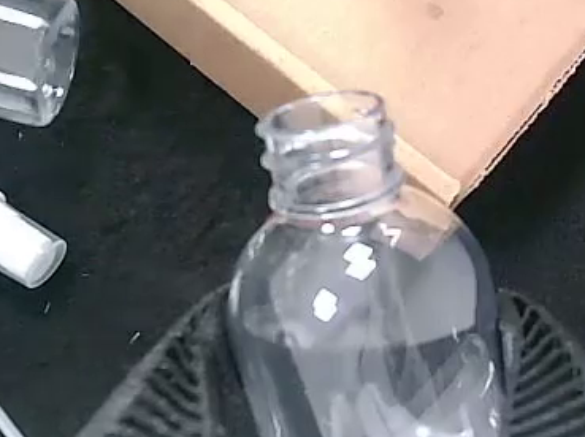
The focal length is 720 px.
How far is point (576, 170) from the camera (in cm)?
25.9
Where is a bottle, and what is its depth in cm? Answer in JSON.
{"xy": [362, 317], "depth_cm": 11.0}
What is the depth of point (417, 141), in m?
0.256
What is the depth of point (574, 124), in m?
0.264
